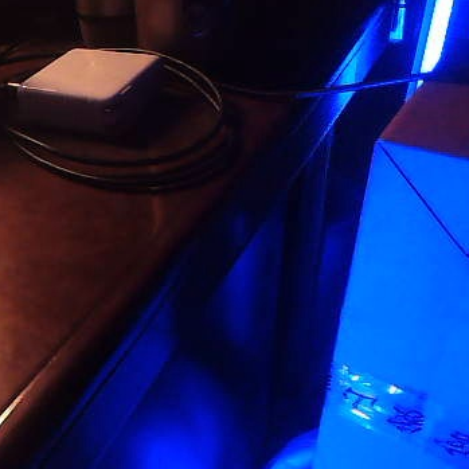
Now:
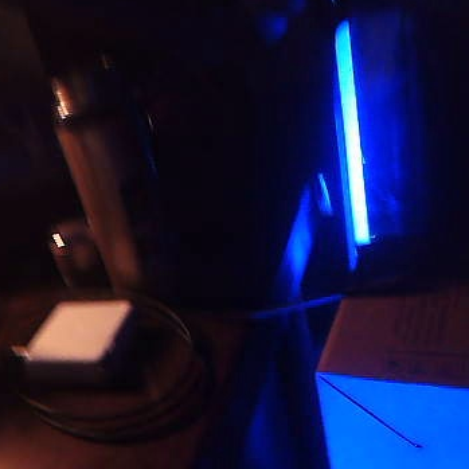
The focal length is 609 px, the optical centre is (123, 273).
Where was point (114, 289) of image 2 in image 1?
[142, 47]
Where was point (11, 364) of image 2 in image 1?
[2, 100]
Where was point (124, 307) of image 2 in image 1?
[150, 57]
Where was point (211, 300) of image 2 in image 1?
[252, 78]
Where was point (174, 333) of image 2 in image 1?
[200, 101]
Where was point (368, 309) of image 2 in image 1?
[453, 93]
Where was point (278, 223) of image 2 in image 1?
[348, 21]
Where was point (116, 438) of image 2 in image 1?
[111, 184]
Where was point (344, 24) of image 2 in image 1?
out of view
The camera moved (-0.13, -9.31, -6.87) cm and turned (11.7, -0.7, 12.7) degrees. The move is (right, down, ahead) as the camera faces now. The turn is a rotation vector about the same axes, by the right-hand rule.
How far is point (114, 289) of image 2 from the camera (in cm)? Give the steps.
Match in image 1: (142, 47)
Lens distortion: small
Without the rotation = (142, 47) rotated by (-11.7, 0.7, -12.7) degrees = (114, 180)
Disparity in y = 180 − 289 = -109 px
Pixels from centre = 180 − 273 = -93 px
Depth = (focal length × move down − pixels from centre × move ahead) / disparity = (609 × (-9.31) − (-93) × (-6.87)) / (-109) = (-5669.79 − 638.91) / (-109) = -6308.7 / (-109) = 57.9 cm
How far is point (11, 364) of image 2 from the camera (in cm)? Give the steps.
Match in image 1: (2, 100)
Lens distortion: small
Without the rotation = (2, 100) rotated by (-11.7, 0.7, -12.7) degrees = (-7, 257)
Disparity in y = 257 − 364 = -107 px
Pixels from centre = 257 − 273 = -16 px
Depth = (focal length × move down − pixels from centre × move ahead) / disparity = (609 × (-9.31) − (-16) × (-6.87)) / (-107) = (-5669.79 − 109.92) / (-107) = -5779.71 / (-107) = 54.0 cm
